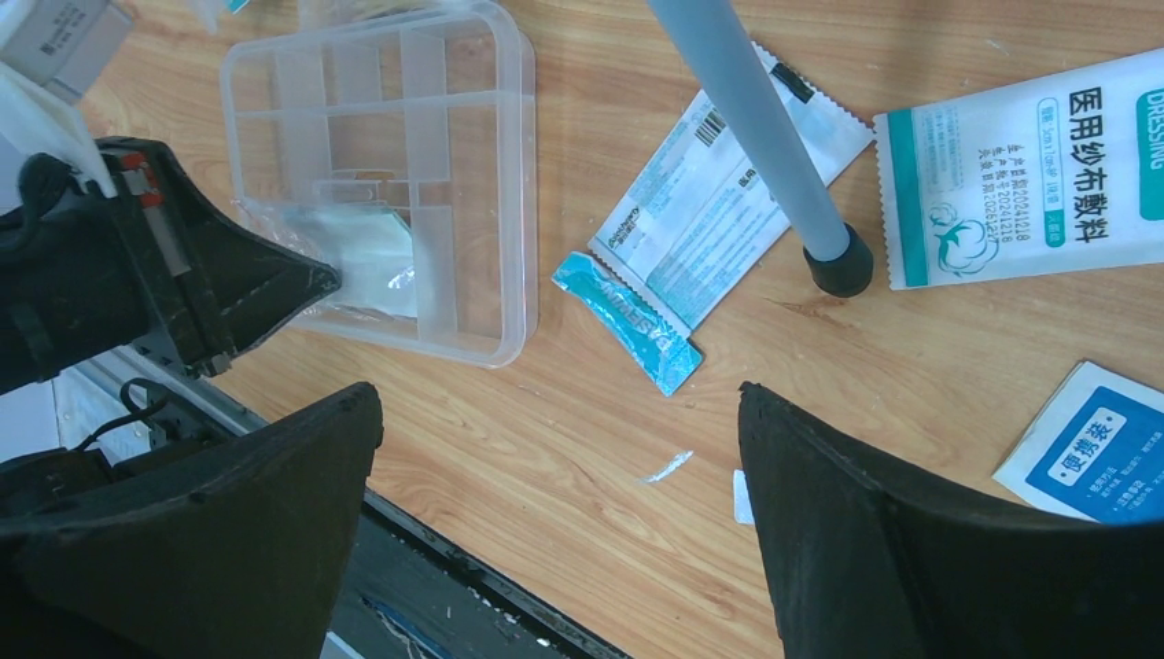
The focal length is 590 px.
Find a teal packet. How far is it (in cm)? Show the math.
Pixel: (669, 357)
Endpoints: (566, 258), (687, 378)
Size in pixels = sqrt((687 - 566)^2 + (378 - 258)^2) = 170 px
Real size: about 7.4 cm
Depth = focal length * real size / size in pixels = 590 * 7.4 / 170 = 25.7 cm
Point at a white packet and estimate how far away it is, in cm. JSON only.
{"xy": [696, 220], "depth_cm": 23.3}
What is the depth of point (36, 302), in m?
0.210
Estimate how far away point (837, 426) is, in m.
0.224
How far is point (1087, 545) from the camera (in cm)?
4.5
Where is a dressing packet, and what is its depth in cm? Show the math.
Pixel: (1020, 165)
Endpoints: (1018, 84), (1038, 274)
Size in pixels = sqrt((1038 - 1018)^2 + (274 - 84)^2) = 191 px
Real size: about 5.8 cm
Depth = focal length * real size / size in pixels = 590 * 5.8 / 191 = 17.9 cm
